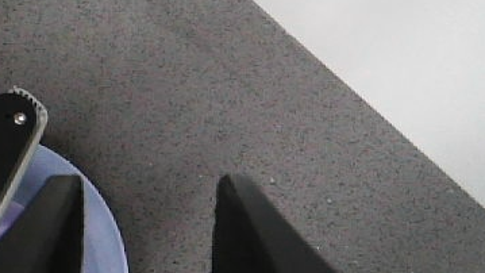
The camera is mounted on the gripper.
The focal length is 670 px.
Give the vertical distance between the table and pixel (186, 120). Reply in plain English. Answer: It's 0.0 centimeters up.
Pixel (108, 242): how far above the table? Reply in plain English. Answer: It's 2.9 centimeters up.
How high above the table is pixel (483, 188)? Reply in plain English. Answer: Its height is 1.7 centimeters.
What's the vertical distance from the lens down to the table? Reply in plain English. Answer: It's 48.9 centimeters up.
